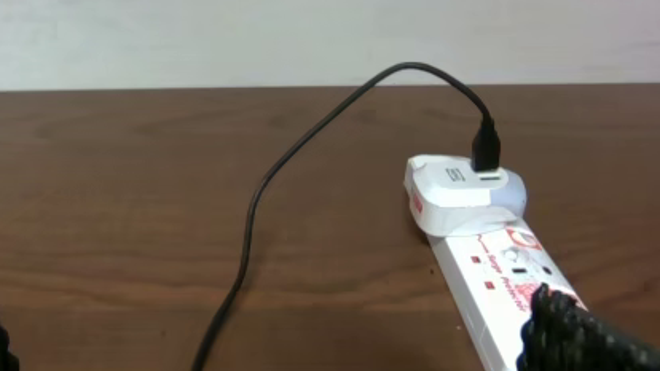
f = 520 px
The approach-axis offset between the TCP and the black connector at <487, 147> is 9.4 in.
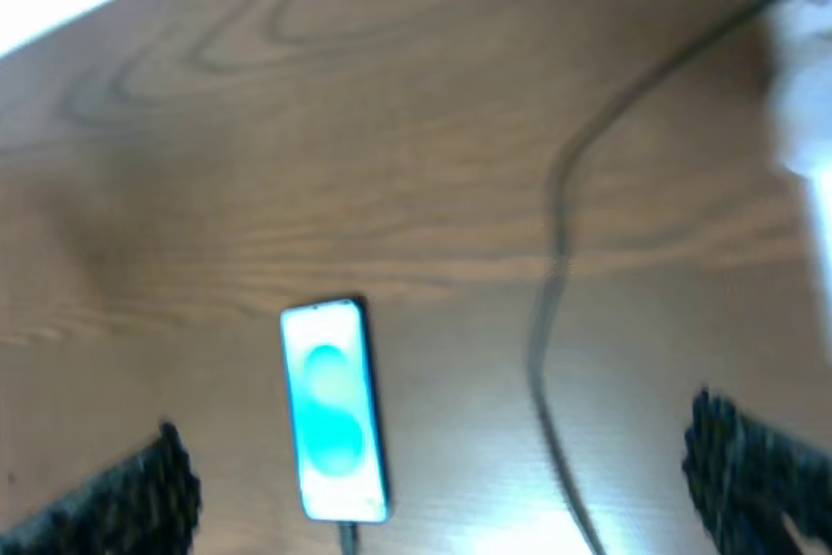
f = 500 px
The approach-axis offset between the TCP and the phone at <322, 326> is 10.2 in.
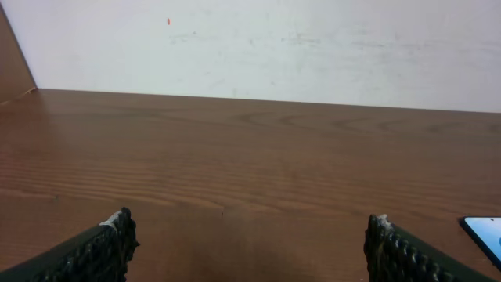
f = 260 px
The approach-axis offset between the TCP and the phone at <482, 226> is 6.0 in.
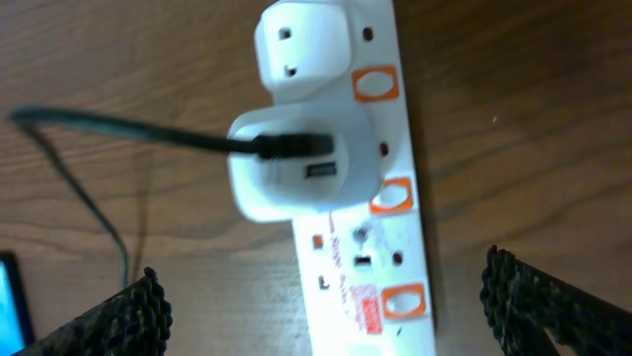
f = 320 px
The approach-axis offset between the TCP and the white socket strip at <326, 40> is 3.7 in.
